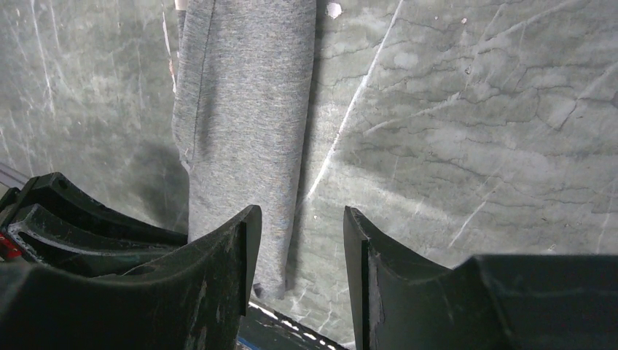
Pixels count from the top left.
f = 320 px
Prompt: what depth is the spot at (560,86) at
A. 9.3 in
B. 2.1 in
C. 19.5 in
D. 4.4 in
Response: D. 4.4 in

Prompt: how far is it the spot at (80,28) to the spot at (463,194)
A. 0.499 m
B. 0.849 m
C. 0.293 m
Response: C. 0.293 m

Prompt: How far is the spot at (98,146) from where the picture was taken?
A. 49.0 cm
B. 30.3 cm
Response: B. 30.3 cm

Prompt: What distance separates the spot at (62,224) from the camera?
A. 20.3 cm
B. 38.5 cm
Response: A. 20.3 cm

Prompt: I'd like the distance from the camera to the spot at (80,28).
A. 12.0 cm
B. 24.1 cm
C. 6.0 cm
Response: B. 24.1 cm

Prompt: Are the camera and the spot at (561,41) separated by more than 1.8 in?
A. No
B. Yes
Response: B. Yes

